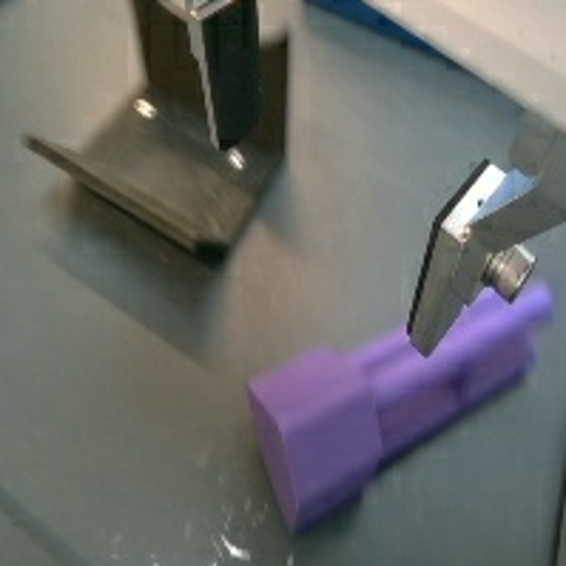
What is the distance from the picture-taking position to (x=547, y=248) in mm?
284

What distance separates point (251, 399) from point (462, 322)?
10.4 centimetres

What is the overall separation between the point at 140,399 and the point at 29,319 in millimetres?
76

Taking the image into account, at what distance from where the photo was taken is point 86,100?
0.338m

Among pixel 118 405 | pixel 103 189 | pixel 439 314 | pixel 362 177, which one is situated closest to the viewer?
pixel 439 314

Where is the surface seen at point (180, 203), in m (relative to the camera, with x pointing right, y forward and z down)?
(-0.064, 0.284, -0.038)

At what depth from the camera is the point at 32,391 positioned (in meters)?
0.232

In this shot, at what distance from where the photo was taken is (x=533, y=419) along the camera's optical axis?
0.229 m

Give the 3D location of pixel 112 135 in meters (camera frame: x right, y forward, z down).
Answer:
(-0.117, 0.311, -0.076)

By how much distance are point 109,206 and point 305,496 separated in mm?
197

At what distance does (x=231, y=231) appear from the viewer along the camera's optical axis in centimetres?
27.5

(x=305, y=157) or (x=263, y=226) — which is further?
(x=305, y=157)

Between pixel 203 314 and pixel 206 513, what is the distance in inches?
3.31

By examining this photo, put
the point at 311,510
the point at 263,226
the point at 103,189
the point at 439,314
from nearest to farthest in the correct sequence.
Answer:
the point at 439,314 → the point at 311,510 → the point at 103,189 → the point at 263,226

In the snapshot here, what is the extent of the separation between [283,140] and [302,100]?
0.056 m

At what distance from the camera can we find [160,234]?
0.925 ft

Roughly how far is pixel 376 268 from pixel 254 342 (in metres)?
0.084

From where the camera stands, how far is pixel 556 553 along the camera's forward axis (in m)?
0.199

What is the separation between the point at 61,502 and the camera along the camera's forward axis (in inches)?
8.17

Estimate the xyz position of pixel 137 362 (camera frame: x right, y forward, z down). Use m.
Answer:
(-0.078, 0.241, 0.032)

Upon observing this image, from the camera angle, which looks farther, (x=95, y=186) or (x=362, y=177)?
(x=362, y=177)

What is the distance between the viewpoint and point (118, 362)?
241 mm

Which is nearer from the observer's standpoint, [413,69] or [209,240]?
[209,240]
